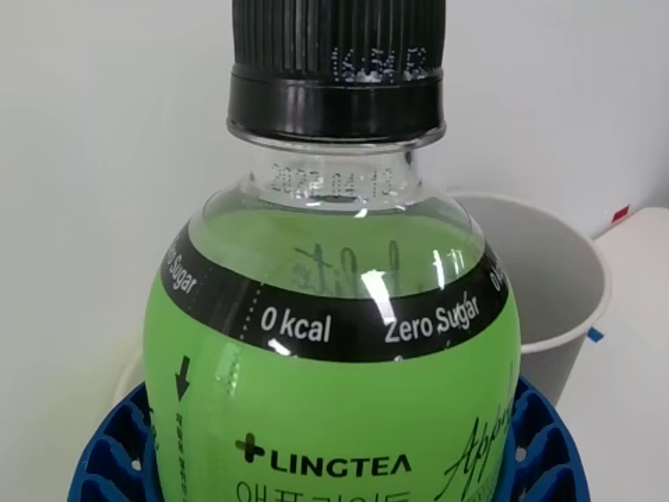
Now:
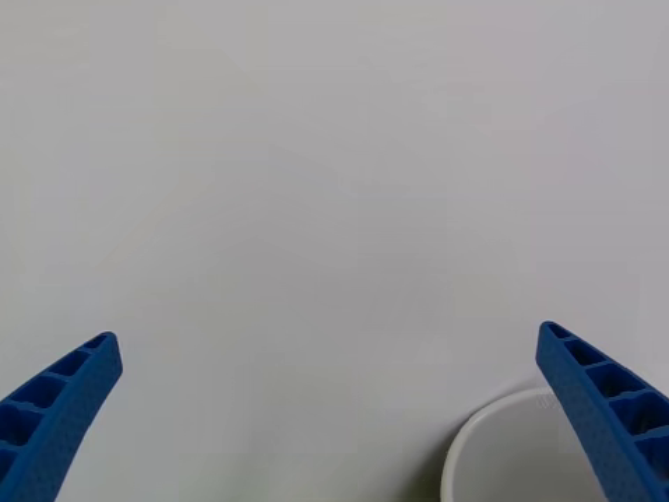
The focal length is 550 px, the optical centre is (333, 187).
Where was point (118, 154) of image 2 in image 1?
[136, 50]
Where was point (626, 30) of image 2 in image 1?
out of view
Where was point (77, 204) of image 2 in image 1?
[119, 78]
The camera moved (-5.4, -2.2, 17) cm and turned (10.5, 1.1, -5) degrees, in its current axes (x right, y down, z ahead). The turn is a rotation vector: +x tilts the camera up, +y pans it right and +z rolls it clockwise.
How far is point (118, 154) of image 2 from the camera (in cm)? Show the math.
In image 1: (136, 50)
Lens distortion: small
Corrected for the turn = (136, 50) rotated by (-10.5, -1.1, 5) degrees = (138, 136)
Disparity in x = 138 - 118 = 20 px
Pixels from centre = 138 - 333 = -195 px
Depth = (focal length * move right - pixels from centre * move ahead) / disparity = (550 * (-5.4) - (-195) * 17) / 20 = (-2970 - (-3315)) / 20 = 345 / 20 = 17.2 cm
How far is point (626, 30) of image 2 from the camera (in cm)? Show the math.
In image 1: out of view, so can't triangulate
Depth: about 32.3 cm
